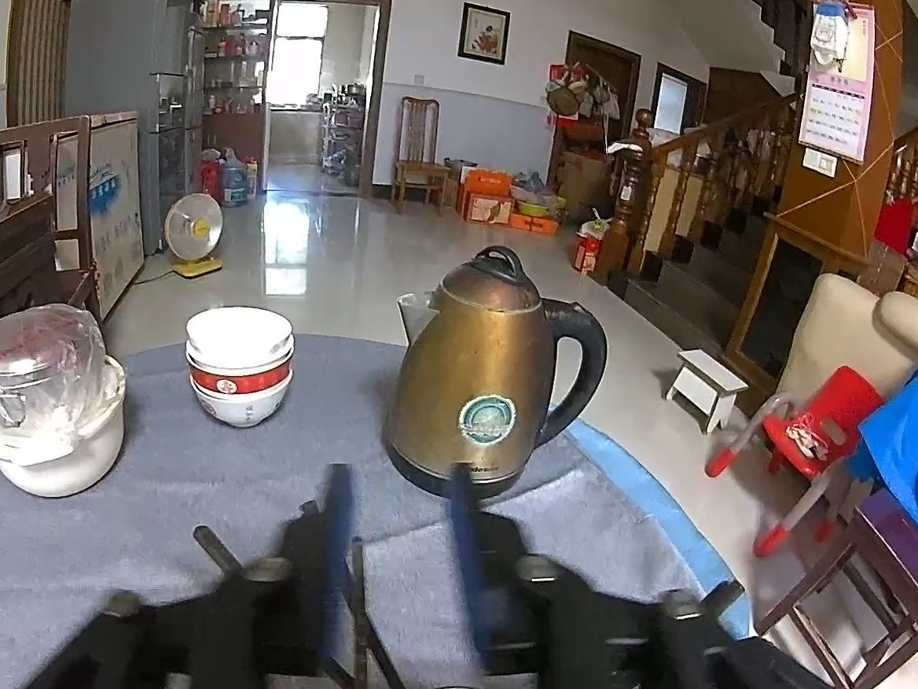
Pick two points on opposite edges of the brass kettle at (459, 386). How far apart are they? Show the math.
Real span ≈ 22.0 cm
Opposite edges: (390, 459), (544, 299)
Span in pixels = √((544 − 390)² + (459 − 299)²) = 222 px
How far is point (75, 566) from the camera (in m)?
0.322
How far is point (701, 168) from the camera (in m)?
2.611
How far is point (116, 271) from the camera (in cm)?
196.4
